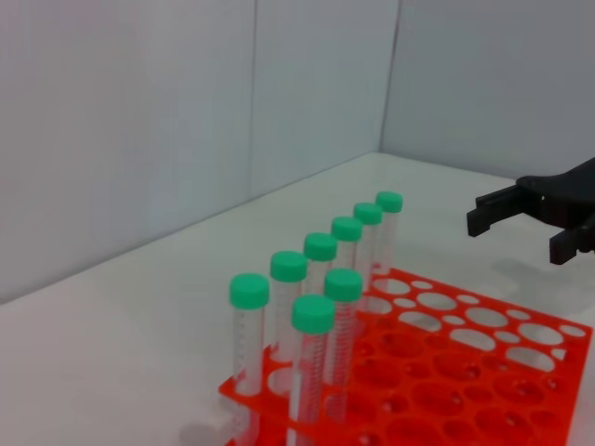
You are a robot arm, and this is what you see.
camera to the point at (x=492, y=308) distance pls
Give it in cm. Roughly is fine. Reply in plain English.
The distance between the lens and the point at (x=492, y=308) is 41 cm.
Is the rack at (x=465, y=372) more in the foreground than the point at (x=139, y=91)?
Yes.
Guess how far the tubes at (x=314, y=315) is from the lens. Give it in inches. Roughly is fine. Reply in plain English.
The camera is separated from the tubes at (x=314, y=315) by 10 in.
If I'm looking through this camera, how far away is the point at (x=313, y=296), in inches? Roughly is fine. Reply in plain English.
The point at (x=313, y=296) is at a depth of 11 in.
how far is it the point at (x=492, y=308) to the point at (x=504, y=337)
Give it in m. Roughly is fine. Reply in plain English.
As the crow flies, the point at (x=492, y=308) to the point at (x=504, y=337) is 0.04 m.
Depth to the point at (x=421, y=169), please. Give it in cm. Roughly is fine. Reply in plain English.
The point at (x=421, y=169) sits 92 cm from the camera.
